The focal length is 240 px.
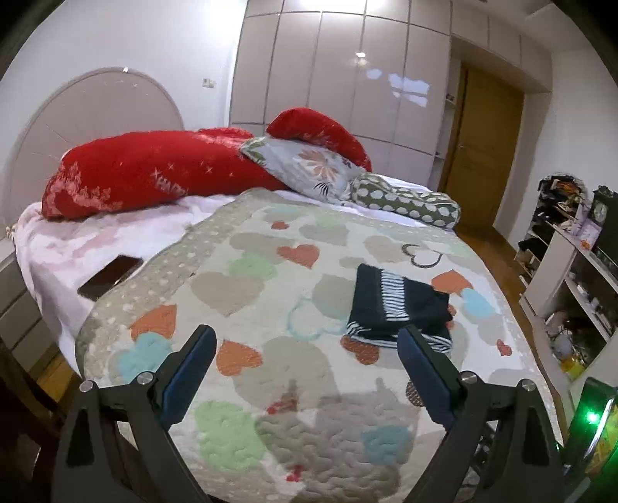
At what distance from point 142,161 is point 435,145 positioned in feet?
7.40

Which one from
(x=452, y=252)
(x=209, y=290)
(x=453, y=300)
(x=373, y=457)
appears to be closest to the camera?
(x=373, y=457)

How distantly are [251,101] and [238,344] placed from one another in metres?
2.49

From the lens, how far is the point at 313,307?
14.80 inches

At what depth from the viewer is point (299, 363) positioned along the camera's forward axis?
0.920ft

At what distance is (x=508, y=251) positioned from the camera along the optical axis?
2023 millimetres

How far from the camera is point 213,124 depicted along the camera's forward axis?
2002mm

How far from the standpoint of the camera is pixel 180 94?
4.585 feet

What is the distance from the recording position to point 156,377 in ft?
0.21

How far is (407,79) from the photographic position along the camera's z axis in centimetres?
162.2

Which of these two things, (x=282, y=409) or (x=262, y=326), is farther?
(x=262, y=326)

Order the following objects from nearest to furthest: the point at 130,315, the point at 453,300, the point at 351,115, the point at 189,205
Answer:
1. the point at 130,315
2. the point at 453,300
3. the point at 189,205
4. the point at 351,115

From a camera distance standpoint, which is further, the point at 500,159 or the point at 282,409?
the point at 500,159

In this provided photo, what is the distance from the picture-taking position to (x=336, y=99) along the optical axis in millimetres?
1892

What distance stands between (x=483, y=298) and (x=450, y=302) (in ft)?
0.36

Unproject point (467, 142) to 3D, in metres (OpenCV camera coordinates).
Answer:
(1.896, -1.326, 2.169)

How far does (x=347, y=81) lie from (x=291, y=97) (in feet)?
1.85

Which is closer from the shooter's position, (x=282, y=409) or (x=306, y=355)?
(x=282, y=409)

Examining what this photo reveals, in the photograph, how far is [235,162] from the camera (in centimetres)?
75.2

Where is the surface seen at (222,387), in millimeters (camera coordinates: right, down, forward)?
(-101, 157, 231)

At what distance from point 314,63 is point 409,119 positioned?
3.433 feet

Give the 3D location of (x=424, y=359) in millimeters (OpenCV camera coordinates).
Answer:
(48, 44, 82)

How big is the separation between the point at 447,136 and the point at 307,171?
96.02 inches
